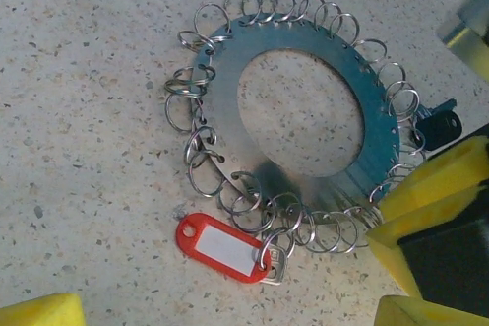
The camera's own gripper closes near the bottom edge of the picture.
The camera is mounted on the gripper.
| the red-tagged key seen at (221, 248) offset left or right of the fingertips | left by 0.3cm |
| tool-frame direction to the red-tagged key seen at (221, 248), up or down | down |
